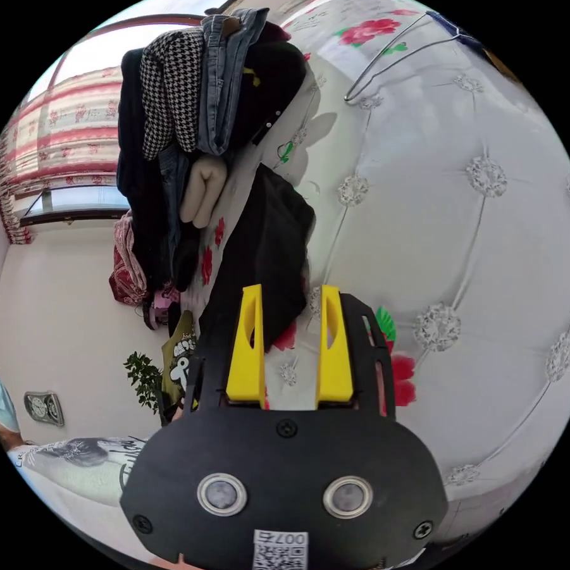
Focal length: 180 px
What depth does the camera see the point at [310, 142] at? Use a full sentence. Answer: From the viewpoint of this photo, the point at [310, 142] is 18.4 cm away.
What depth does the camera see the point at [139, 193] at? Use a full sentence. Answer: From the viewpoint of this photo, the point at [139, 193] is 32.6 cm away.
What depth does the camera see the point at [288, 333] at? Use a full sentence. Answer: From the viewpoint of this photo, the point at [288, 333] is 22.4 cm away.
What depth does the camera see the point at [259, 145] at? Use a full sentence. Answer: From the viewpoint of this photo, the point at [259, 145] is 29.3 cm away.
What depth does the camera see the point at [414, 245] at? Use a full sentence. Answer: From the viewpoint of this photo, the point at [414, 245] is 10.7 cm away.
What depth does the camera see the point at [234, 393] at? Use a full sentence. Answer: From the viewpoint of this photo, the point at [234, 393] is 5.8 cm away.
